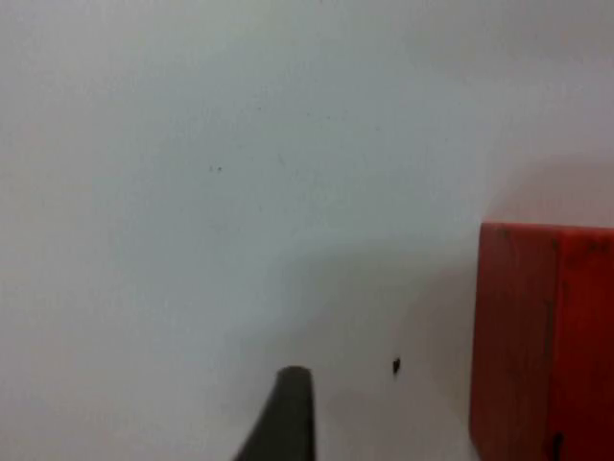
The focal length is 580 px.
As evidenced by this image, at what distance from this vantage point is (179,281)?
0.443 feet

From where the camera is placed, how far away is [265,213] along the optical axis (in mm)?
133

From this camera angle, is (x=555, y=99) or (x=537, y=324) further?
(x=555, y=99)

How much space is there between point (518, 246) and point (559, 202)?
0.122ft

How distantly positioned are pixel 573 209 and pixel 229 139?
77 mm

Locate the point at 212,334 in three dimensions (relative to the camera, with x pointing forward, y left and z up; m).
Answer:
(0.135, 0.022, -0.020)

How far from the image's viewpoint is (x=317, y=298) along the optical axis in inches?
5.25

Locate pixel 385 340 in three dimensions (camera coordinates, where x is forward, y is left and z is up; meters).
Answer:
(0.133, -0.018, -0.021)

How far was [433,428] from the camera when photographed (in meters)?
0.133

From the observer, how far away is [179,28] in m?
0.132

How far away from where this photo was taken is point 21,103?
0.445ft

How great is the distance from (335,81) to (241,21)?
0.025 m

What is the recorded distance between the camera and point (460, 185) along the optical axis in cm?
13.0

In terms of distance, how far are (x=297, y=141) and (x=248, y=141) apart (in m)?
0.011

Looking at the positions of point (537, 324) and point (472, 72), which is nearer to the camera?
point (537, 324)

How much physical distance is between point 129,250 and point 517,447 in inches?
3.57

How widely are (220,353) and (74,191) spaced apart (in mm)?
50

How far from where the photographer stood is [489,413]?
113 millimetres

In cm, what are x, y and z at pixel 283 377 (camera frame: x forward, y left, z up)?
(11.0, 0.4, -2.5)

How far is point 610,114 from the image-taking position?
127mm
